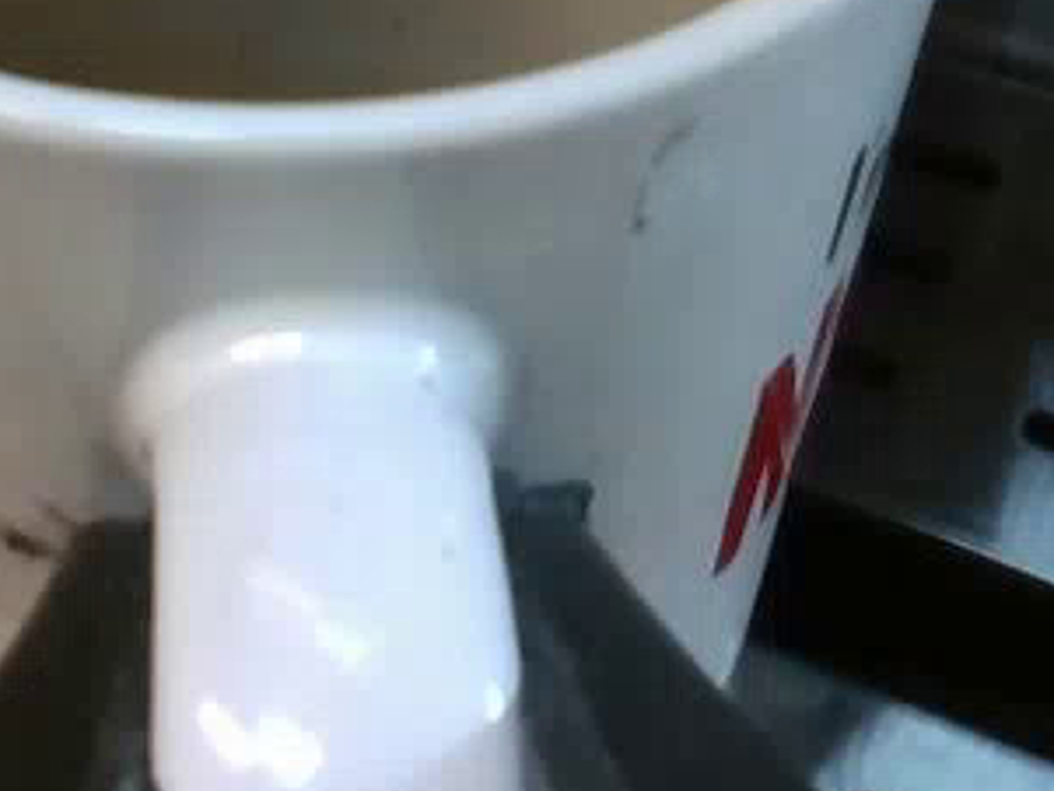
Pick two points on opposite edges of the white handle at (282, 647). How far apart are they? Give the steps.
Physical size: about 1.6 cm
Endpoints: (156, 654), (513, 637)
Size in pixels = sqrt((513 - 156)^2 + (654 - 637)^2) = 357 px
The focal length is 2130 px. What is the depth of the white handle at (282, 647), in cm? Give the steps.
Depth = focal length * physical size / size in pixels = 2130 * 1.6 / 357 = 9.5 cm
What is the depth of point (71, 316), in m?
0.110
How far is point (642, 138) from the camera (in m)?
0.107
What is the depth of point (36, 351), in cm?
11.3
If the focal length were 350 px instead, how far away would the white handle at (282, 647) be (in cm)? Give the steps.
Depth = focal length * physical size / size in pixels = 350 * 1.6 / 357 = 1.6 cm
